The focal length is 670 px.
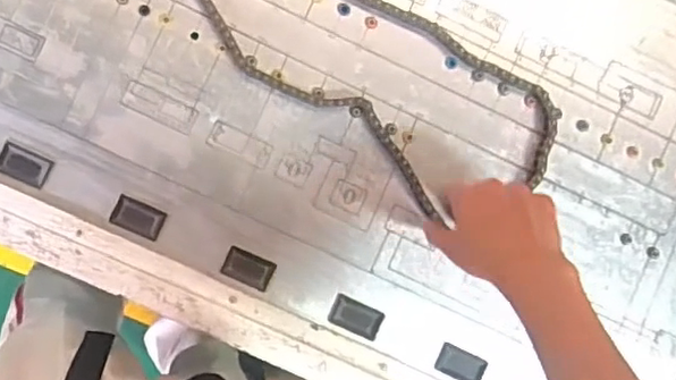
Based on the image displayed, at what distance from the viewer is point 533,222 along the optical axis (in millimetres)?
562

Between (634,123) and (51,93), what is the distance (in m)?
0.587

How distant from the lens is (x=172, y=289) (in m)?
0.620

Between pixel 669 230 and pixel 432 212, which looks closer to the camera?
pixel 432 212

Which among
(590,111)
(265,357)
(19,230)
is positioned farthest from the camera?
(590,111)

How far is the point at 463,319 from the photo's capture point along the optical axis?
2.261 feet

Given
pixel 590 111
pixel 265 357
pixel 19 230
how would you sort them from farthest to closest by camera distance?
pixel 590 111, pixel 265 357, pixel 19 230

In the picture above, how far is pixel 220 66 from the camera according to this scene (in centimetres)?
62.4

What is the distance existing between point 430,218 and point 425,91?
0.415ft

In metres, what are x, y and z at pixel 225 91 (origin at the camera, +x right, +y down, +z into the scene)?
(-0.109, -0.095, 0.626)

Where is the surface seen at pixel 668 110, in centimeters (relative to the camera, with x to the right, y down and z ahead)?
(33.6, -8.4, 73.4)

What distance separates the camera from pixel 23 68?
1.931ft

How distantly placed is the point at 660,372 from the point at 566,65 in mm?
326

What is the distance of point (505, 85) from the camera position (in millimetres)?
687

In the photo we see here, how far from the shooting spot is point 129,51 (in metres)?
0.609

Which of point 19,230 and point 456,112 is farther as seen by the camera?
point 456,112

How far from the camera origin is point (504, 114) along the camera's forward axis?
69.2cm

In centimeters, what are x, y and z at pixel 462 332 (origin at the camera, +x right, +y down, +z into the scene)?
(12.0, 14.0, 69.1)

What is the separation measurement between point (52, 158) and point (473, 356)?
45.3cm

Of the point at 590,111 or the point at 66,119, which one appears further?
the point at 590,111

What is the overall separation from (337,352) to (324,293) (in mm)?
57

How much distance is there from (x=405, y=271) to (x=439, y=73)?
200 millimetres

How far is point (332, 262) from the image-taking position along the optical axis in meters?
0.658
